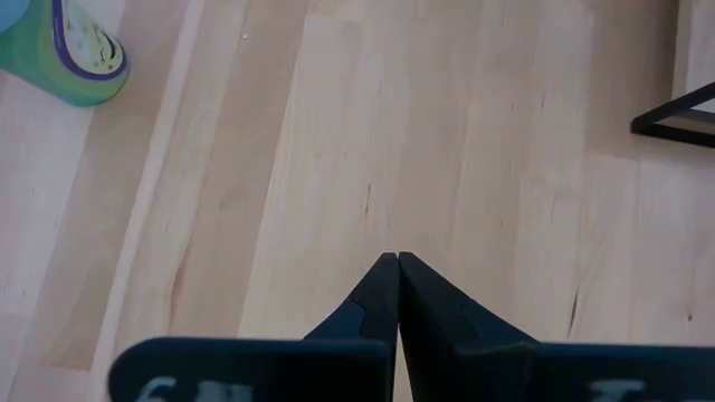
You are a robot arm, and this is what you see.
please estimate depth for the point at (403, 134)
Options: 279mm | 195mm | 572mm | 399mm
279mm
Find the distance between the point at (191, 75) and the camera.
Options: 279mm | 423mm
279mm
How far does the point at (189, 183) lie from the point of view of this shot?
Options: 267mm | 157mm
267mm
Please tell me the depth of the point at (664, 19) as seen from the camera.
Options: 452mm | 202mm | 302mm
302mm
